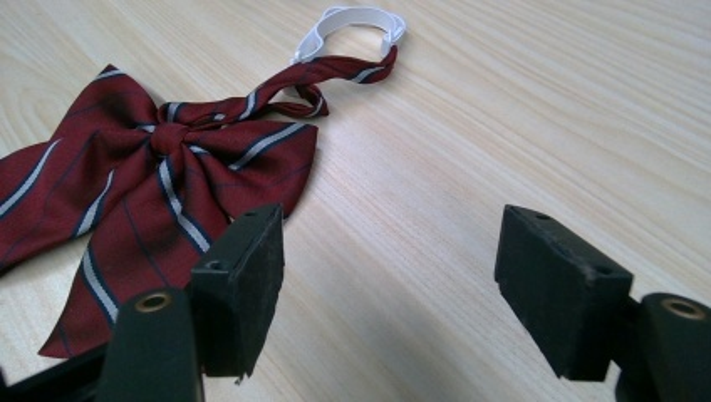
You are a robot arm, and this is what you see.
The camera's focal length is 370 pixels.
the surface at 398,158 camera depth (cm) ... 17
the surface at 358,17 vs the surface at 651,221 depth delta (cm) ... 6
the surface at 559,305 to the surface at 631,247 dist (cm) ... 11
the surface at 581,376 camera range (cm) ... 7
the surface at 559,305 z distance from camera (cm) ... 7
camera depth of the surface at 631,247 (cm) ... 15
